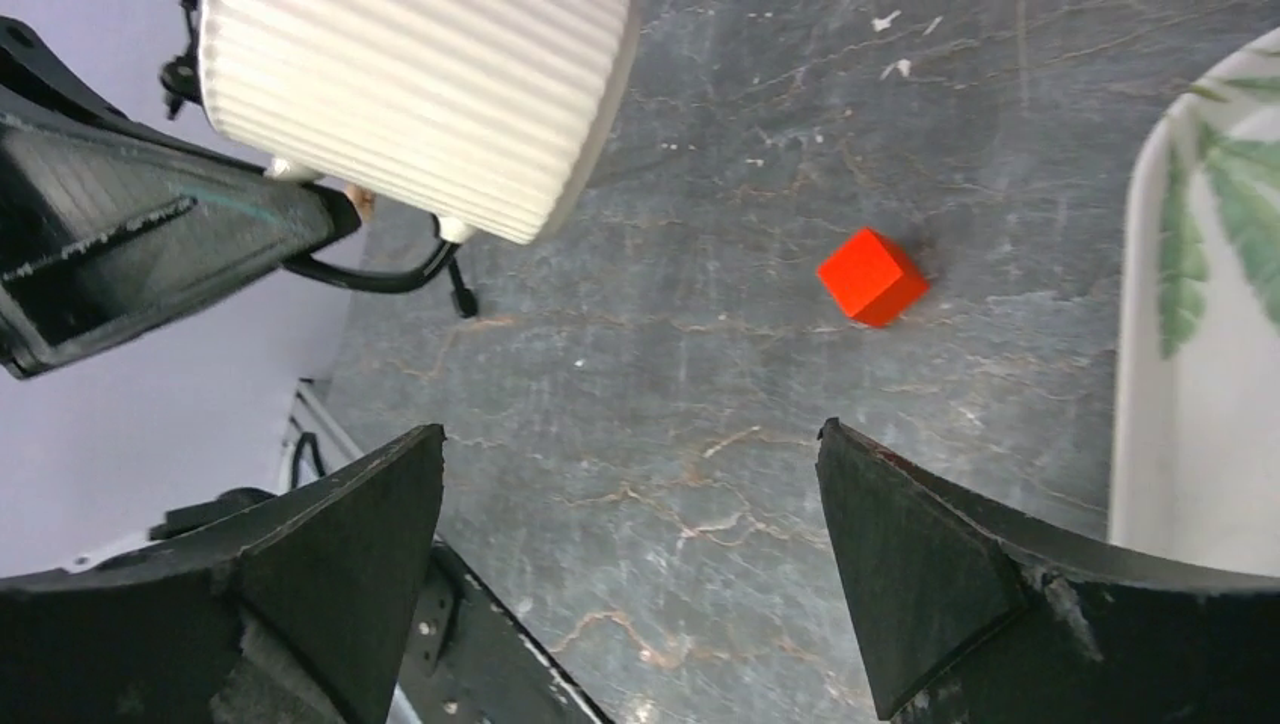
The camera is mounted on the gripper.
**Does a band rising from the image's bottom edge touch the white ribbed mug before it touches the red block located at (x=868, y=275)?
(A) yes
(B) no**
(B)

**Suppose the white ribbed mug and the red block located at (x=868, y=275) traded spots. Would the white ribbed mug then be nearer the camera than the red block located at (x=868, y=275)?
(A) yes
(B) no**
(B)

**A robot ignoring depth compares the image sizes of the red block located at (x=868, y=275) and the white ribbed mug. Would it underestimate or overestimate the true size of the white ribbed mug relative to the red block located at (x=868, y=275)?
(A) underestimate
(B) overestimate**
(B)

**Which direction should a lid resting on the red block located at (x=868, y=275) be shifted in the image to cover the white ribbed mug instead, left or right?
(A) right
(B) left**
(B)

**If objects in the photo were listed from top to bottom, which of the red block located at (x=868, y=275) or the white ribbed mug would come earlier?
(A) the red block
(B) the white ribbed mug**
(B)

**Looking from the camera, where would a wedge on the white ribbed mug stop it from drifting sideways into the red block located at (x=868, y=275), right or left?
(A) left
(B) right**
(B)

